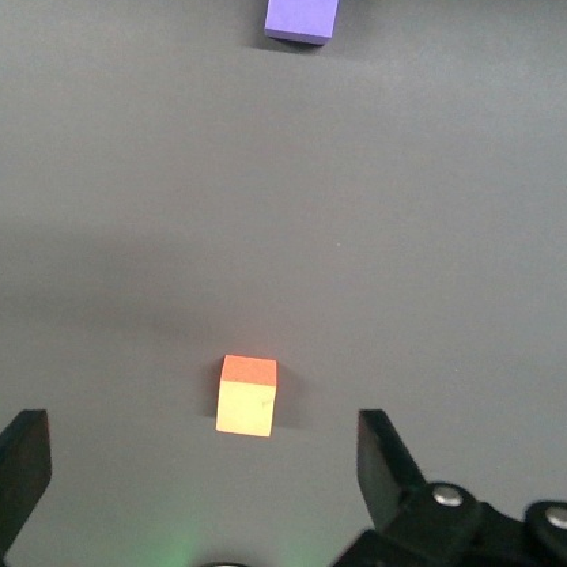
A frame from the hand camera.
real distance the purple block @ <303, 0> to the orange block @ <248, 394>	40 centimeters
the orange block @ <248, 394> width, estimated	6 centimeters
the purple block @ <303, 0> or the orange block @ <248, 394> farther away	the orange block
